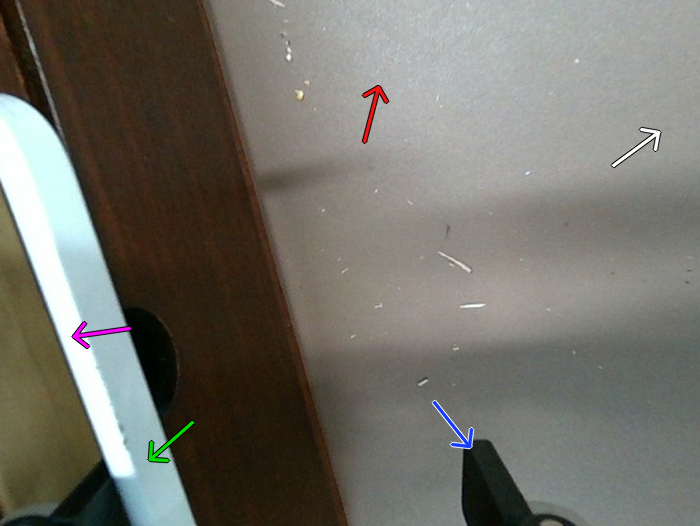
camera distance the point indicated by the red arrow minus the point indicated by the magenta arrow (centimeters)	12.1
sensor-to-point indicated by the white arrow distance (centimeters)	20.7
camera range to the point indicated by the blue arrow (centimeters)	14.4
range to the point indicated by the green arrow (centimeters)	12.4
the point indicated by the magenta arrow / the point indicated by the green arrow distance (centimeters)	3.5
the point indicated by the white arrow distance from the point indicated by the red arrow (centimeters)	11.3
